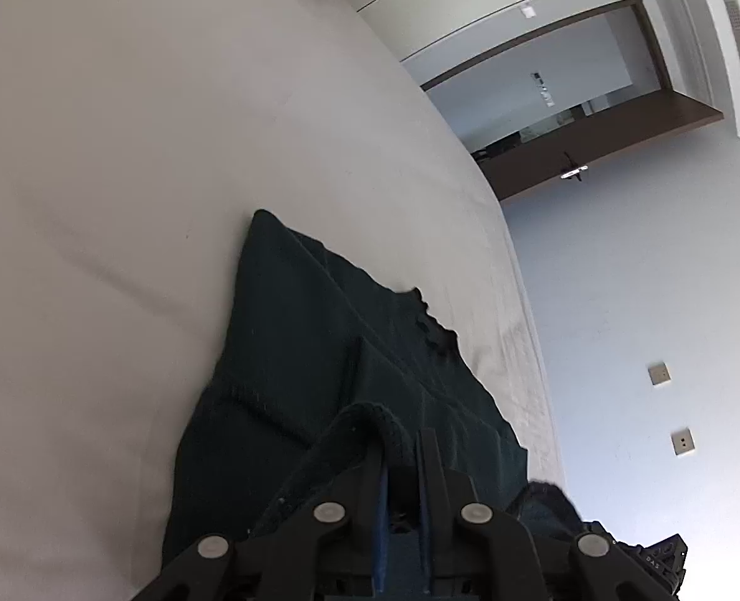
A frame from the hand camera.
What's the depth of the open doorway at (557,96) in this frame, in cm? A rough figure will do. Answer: The depth is 280cm.
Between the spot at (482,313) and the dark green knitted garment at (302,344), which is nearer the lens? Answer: I'd say the dark green knitted garment at (302,344).
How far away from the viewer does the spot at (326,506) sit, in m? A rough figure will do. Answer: I'd estimate 0.08m.
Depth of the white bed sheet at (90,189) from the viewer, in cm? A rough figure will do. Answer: I'd say 17cm.
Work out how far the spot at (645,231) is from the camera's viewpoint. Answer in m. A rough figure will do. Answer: The spot at (645,231) sits about 1.53m away.
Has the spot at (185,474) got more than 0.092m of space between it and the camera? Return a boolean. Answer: True
